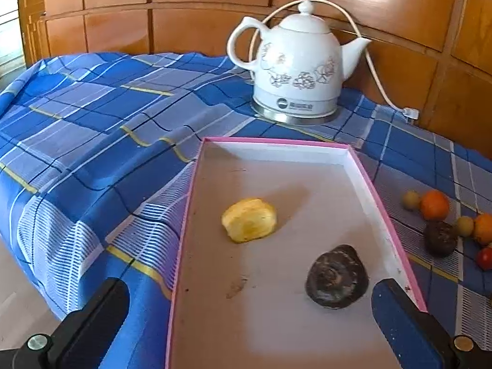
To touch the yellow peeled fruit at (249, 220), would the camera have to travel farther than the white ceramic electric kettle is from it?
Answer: no
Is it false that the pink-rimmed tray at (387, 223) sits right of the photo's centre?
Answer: no
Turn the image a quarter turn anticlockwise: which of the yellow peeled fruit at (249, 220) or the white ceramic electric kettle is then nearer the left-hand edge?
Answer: the white ceramic electric kettle
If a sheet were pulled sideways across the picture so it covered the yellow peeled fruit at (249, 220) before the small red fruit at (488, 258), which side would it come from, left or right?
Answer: left
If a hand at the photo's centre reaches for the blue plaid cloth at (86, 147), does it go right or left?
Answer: left
